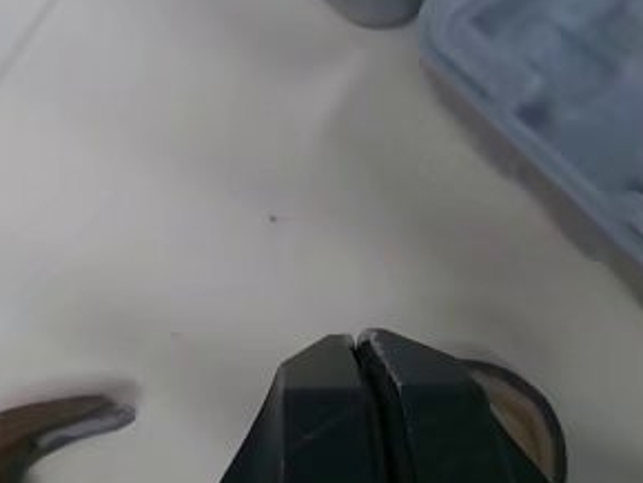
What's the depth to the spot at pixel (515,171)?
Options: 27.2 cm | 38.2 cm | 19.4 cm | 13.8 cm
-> 19.4 cm
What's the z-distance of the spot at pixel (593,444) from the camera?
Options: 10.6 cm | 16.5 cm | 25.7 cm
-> 16.5 cm
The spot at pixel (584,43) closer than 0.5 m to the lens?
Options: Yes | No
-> Yes
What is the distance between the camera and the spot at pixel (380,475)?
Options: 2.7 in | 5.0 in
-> 2.7 in
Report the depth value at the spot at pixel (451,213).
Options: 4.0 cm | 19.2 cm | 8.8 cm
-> 19.2 cm
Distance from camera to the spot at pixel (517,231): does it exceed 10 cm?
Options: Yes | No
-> Yes
